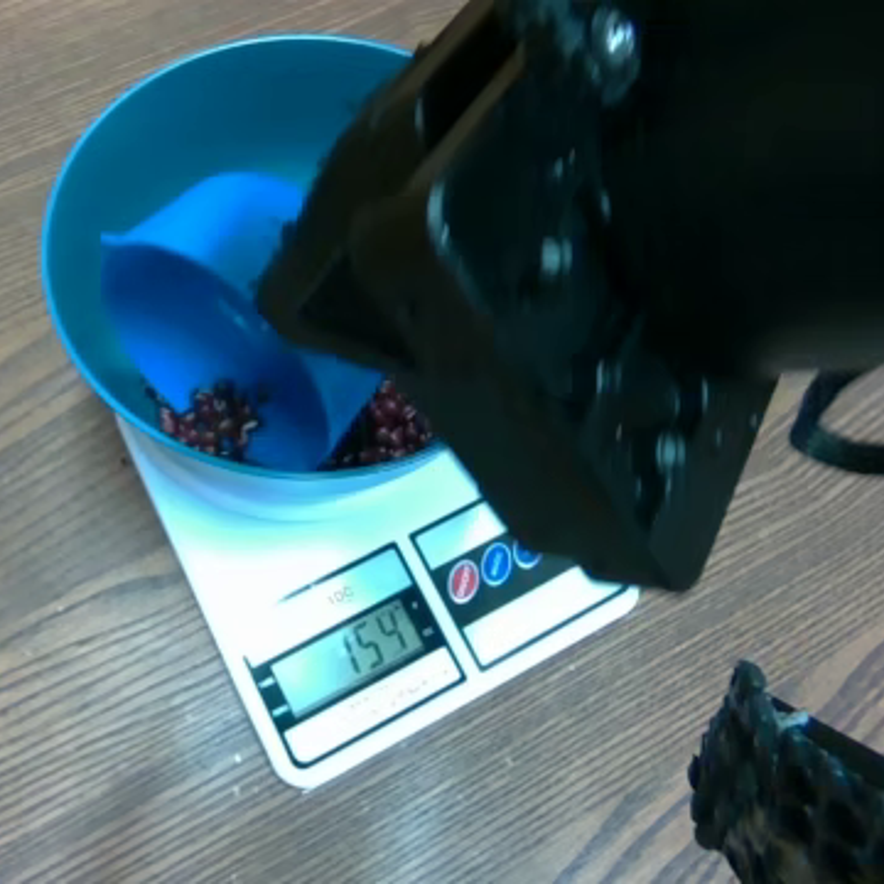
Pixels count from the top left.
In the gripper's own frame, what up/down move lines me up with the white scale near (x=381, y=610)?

Down: 108 millimeters

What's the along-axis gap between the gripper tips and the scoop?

130 millimeters

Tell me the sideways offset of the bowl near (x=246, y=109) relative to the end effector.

Left: 34 millimeters

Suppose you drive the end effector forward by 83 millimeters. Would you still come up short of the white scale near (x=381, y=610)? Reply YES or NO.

YES

